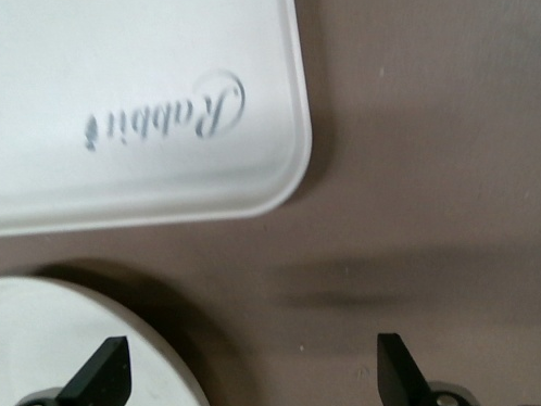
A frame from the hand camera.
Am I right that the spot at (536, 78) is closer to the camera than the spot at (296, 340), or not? yes
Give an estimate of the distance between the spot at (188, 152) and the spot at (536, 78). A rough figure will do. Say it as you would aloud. one hundred forty-three millimetres
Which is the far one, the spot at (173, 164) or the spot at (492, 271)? the spot at (173, 164)
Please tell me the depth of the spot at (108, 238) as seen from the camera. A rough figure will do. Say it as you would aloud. two hundred twenty-two millimetres
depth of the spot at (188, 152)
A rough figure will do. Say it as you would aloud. one hundred ninety-three millimetres
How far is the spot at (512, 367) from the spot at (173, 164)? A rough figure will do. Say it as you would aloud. one hundred seventy-five millimetres
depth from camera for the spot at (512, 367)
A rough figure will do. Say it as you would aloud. one hundred seventy-nine millimetres
